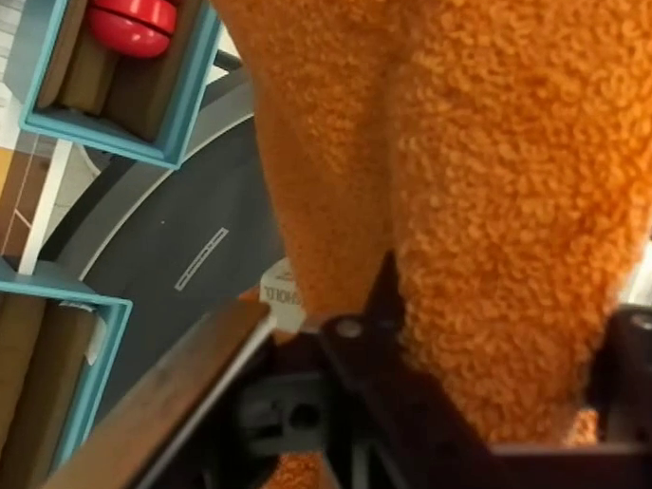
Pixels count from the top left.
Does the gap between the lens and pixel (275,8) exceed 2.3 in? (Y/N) Y.
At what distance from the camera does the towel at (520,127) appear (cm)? 11.3 cm.
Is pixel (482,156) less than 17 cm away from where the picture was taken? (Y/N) Y.
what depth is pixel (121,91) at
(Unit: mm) 467 mm.
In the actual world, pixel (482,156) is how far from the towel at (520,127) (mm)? 8 mm.
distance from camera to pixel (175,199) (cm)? 68.9 cm.
